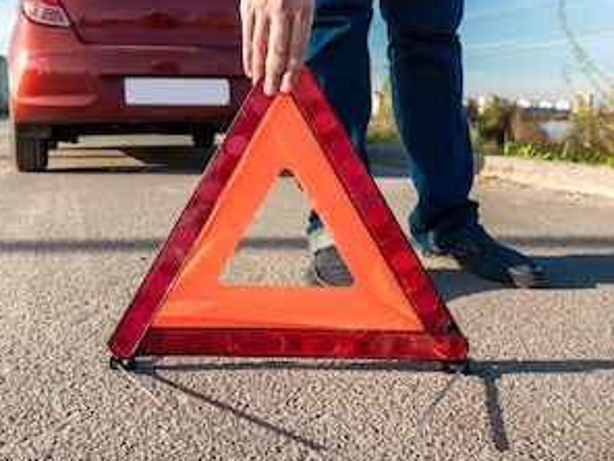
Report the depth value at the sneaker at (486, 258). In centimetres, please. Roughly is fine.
191 cm
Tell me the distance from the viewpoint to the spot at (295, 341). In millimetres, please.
1348 mm
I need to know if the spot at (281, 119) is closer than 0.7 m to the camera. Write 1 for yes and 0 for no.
0
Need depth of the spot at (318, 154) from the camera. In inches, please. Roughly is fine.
54 in
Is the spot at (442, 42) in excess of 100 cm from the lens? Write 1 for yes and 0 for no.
1
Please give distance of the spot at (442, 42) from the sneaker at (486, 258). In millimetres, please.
521 mm
